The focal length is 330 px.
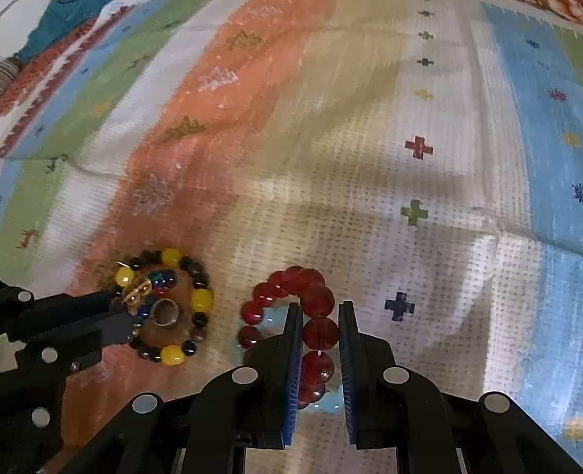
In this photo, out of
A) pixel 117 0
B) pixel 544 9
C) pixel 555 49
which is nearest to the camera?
pixel 555 49

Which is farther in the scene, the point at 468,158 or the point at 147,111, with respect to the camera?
the point at 147,111

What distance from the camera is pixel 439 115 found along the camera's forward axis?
0.721 ft

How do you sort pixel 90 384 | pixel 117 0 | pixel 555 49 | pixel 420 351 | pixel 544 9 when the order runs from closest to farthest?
pixel 420 351, pixel 90 384, pixel 555 49, pixel 544 9, pixel 117 0

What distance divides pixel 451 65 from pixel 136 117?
305 mm

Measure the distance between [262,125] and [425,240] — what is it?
0.15 metres

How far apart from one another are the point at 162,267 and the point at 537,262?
0.24m

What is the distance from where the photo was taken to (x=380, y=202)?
7.65 inches

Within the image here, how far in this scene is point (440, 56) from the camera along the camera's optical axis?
0.836 feet

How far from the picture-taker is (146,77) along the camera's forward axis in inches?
12.17

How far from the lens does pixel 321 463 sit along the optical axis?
140mm

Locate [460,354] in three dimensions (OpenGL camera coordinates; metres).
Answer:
(0.089, -0.063, -0.148)

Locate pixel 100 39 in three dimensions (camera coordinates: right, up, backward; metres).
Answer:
(-0.349, 0.343, -0.425)

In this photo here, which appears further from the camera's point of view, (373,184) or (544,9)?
(544,9)

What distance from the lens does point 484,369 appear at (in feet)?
0.46

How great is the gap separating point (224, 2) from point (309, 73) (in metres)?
0.24

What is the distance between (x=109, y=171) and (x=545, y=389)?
36.2 centimetres

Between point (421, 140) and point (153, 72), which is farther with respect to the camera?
point (153, 72)

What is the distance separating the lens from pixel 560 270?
0.15 m

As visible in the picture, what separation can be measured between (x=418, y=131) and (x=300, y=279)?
0.503ft

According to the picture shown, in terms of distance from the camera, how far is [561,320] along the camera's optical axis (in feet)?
0.46

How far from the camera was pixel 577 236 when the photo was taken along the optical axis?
16.1 centimetres

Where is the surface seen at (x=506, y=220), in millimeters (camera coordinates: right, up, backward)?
(136, 11, -175)
